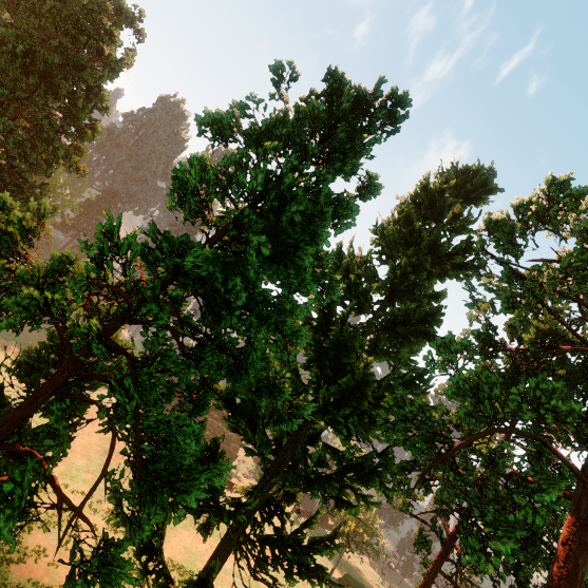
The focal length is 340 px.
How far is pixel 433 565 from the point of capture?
20.2 meters

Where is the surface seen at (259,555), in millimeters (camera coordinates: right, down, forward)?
(-1399, 10713, 14520)

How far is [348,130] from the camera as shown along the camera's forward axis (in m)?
9.35

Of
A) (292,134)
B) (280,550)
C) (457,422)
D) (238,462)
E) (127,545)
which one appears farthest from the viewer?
(238,462)

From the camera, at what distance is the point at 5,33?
25.1 metres

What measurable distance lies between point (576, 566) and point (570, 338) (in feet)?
39.7

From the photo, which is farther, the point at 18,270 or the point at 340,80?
the point at 340,80

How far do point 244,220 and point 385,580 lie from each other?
8490cm

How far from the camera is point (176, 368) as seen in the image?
291 inches

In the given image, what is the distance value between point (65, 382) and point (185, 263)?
5328 mm

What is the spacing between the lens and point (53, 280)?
8.53m

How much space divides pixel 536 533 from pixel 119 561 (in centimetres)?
1813

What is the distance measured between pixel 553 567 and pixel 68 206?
7204cm

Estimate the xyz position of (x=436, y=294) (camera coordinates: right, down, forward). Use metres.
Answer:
(8.01, -0.05, 18.69)

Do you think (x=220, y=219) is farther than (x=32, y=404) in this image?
Yes

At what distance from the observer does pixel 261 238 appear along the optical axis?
235 inches

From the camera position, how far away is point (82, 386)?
1488 centimetres

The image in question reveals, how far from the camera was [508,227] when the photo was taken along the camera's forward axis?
42.3 feet

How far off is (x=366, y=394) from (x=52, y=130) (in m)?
27.4

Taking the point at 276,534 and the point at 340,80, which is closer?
the point at 340,80

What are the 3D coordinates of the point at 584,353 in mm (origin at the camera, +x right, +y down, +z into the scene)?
(14501, 2904, 16567)

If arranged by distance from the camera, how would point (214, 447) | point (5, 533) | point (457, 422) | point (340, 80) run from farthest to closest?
point (457, 422), point (214, 447), point (340, 80), point (5, 533)

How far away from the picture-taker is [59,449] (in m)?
6.69
